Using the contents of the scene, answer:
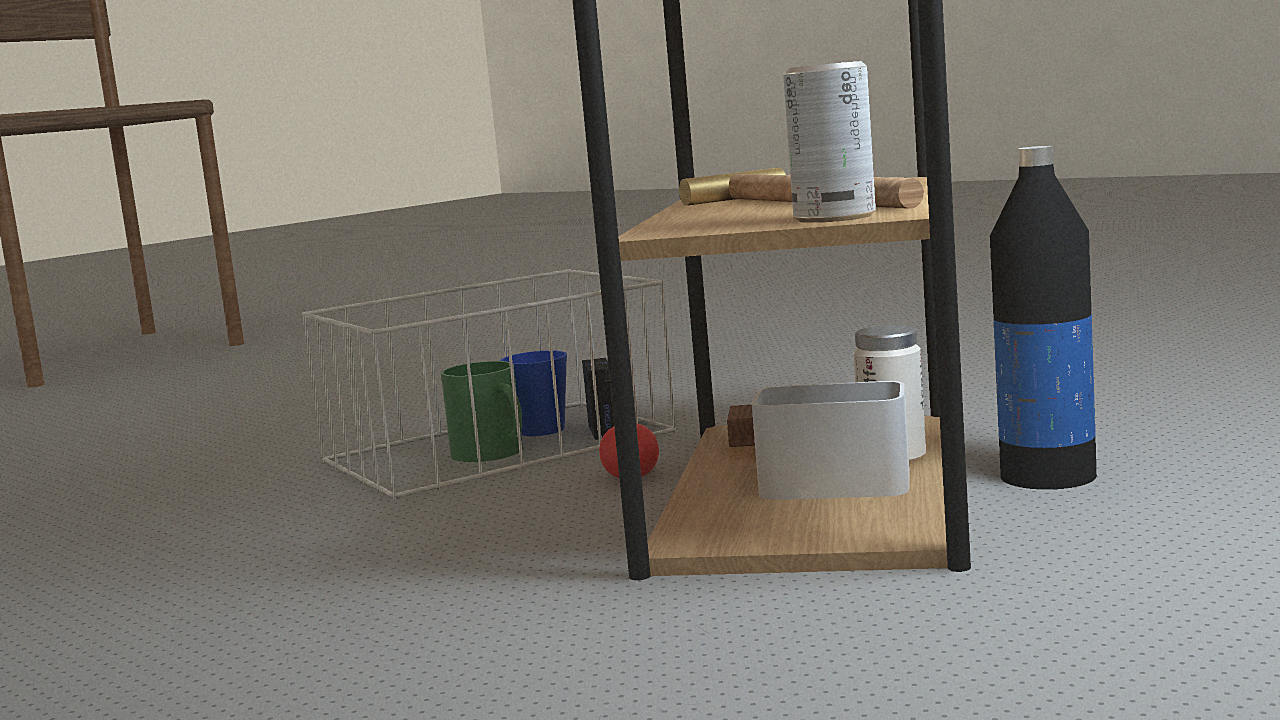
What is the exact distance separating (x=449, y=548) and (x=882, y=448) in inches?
15.91

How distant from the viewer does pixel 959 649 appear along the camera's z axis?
94.1 centimetres

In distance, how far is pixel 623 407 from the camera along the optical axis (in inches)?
43.63

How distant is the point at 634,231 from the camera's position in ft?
3.820

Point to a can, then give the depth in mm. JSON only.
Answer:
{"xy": [829, 142], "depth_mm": 1074}

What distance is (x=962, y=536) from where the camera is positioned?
108.1 centimetres

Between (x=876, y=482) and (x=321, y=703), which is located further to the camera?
(x=876, y=482)

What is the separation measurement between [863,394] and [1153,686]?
497 mm

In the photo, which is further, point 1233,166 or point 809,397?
point 1233,166

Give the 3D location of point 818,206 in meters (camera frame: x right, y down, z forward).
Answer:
(0.141, -0.121, 1.087)

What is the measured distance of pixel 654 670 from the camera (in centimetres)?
95.4

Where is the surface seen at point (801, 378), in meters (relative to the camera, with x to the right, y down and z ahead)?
(0.217, 0.025, 1.854)

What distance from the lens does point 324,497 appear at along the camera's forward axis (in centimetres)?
148.1

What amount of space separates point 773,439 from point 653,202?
401.8cm

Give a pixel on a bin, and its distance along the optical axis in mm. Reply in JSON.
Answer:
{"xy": [831, 440], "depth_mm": 1247}

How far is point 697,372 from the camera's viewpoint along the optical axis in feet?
5.105

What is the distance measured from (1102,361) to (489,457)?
807mm

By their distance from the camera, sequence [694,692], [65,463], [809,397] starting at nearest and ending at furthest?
[694,692], [809,397], [65,463]

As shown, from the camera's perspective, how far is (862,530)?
1.160 meters
